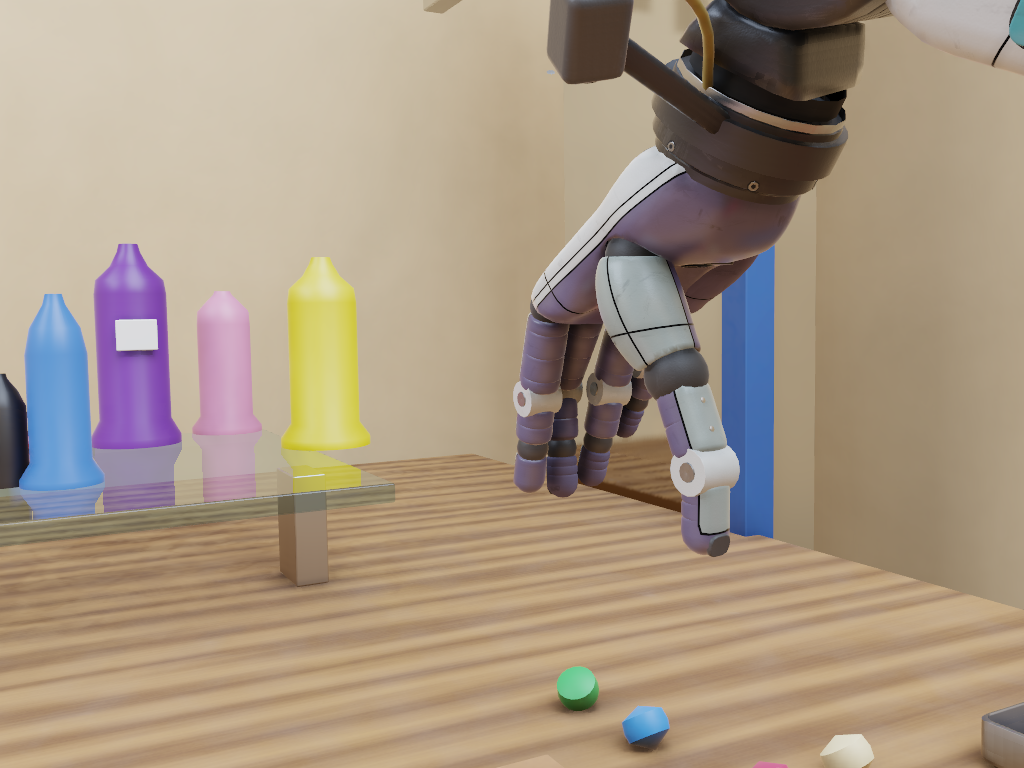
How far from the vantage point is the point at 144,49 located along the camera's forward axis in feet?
4.821

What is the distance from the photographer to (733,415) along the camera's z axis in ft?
3.384

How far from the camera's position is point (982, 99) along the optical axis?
1326 millimetres

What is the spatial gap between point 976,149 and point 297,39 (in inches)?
41.27

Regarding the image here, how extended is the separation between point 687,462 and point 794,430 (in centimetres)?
84.5

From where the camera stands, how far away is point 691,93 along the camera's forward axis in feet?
0.936

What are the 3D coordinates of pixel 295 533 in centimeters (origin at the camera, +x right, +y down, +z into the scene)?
(-19.2, 13.3, 85.7)

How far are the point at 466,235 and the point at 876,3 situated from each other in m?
1.489

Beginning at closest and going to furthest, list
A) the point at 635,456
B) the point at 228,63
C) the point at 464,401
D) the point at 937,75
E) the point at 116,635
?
the point at 116,635
the point at 635,456
the point at 937,75
the point at 228,63
the point at 464,401

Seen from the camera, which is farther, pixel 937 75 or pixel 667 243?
pixel 937 75

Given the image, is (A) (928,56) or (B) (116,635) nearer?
(B) (116,635)

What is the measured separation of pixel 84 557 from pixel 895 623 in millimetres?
766

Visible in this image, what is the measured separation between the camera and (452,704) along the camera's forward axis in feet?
1.965

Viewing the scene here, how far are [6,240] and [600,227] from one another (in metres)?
1.305

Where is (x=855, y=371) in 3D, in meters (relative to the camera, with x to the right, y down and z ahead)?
(0.550, -0.020, 1.547)

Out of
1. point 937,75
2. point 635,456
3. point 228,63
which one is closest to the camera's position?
point 635,456

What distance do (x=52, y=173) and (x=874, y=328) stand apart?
126.4 centimetres

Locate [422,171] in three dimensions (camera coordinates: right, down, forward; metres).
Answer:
(-0.157, -0.372, 1.692)

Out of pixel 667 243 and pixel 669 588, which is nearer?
pixel 667 243

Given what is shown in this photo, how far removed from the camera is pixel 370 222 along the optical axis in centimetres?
165.3

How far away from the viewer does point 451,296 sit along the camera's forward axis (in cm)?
173.2

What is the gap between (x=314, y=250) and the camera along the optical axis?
161.1cm

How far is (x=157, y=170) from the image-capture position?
1488mm
